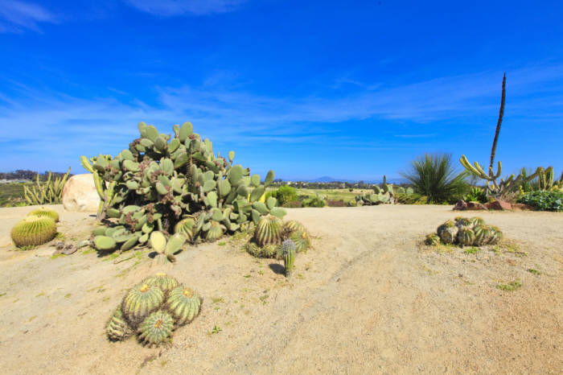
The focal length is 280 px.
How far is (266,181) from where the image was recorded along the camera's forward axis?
5582mm

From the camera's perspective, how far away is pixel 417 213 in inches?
306

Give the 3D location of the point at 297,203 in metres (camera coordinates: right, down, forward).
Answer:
(0.69, 0.69, 12.19)

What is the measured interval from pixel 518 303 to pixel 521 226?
3350 mm

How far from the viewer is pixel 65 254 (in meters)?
5.50

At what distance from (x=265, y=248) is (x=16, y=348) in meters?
3.00

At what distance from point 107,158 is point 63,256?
2.33 m

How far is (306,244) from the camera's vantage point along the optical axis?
15.3ft

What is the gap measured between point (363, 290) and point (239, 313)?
1509 mm

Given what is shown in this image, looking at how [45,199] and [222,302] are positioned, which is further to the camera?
[45,199]

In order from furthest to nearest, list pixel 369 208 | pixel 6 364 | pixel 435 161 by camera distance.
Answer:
pixel 435 161
pixel 369 208
pixel 6 364

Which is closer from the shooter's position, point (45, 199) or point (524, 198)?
point (524, 198)

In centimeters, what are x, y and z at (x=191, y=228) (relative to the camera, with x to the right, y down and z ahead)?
(-163, 74, 504)

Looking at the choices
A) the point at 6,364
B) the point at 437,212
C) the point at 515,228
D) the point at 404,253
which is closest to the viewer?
the point at 6,364

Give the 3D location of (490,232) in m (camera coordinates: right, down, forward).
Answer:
(3.05, 0.65, 4.05)

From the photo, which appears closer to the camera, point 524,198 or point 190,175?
point 190,175

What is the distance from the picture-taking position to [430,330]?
8.59ft

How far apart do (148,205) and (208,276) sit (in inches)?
81.7

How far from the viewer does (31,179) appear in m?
23.9

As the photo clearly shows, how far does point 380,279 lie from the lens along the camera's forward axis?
11.6 feet

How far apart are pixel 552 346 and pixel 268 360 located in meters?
2.37

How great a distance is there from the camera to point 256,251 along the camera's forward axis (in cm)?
445

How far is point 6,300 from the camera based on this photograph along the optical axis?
395cm
